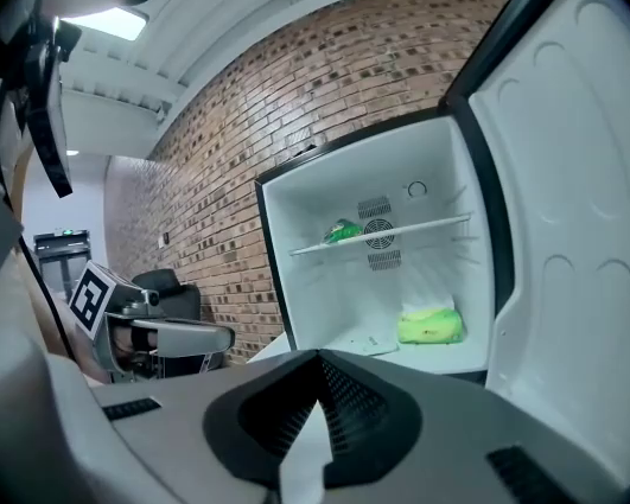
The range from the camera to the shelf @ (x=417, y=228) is twenty-nine centimetres.
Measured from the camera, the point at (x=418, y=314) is thirty-four centimetres away.
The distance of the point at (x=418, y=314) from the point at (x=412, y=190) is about thirty-one centimetres.
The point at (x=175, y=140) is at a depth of one hundred thirteen centimetres.
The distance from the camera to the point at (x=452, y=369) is twenty-two centimetres.
